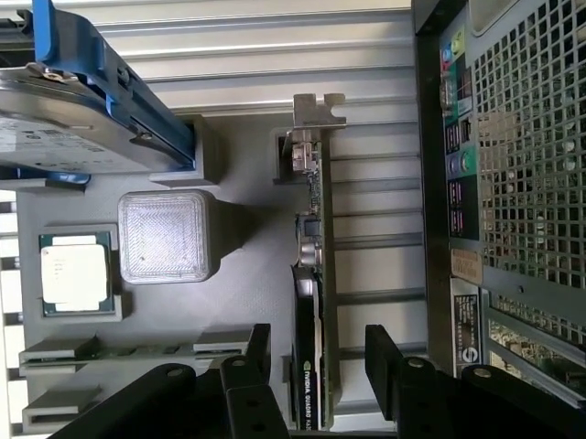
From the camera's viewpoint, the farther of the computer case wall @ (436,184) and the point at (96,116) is the computer case wall @ (436,184).
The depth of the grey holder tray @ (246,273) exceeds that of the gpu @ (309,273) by 2.7 in.
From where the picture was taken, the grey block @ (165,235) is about 4.3 in away.
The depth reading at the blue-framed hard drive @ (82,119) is 5.1 in.
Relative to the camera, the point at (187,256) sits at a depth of 4.3 in.
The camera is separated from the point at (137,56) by 9.9 in.
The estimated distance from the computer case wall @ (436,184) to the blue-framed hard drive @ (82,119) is 7.8 in.
